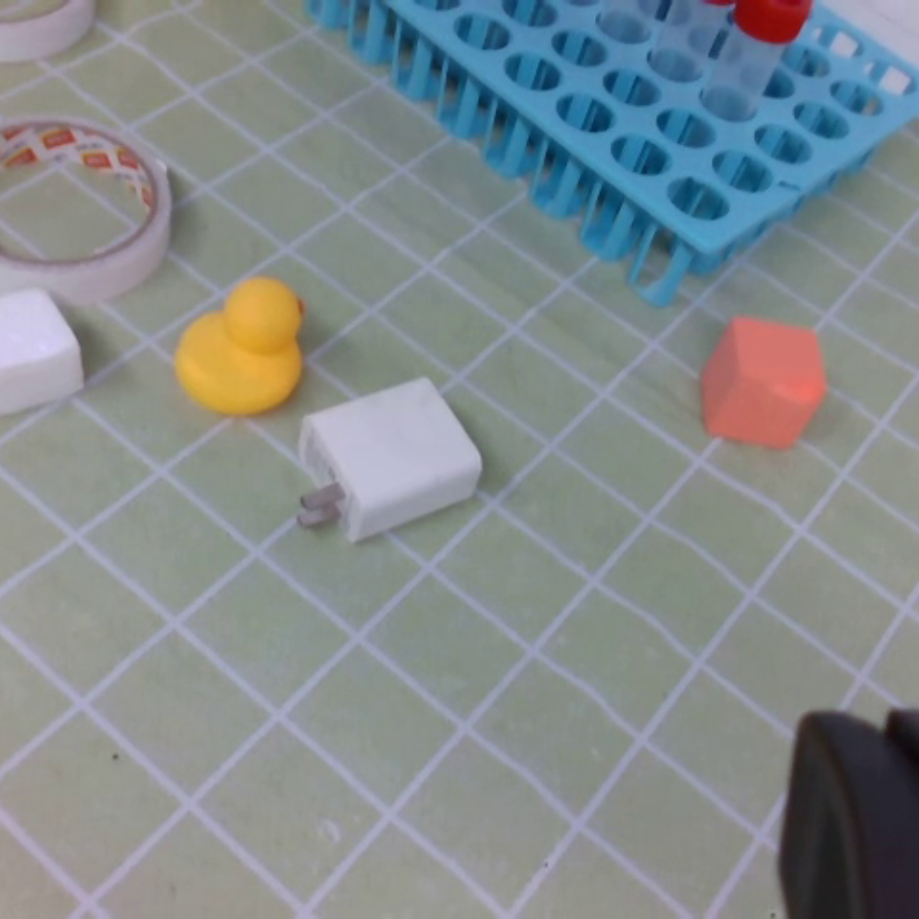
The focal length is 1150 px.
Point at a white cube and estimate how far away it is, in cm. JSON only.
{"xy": [18, 347], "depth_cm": 41.5}
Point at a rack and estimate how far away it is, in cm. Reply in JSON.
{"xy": [571, 113], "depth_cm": 53.1}
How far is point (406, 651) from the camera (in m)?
0.406
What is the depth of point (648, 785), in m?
0.396
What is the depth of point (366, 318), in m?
0.491
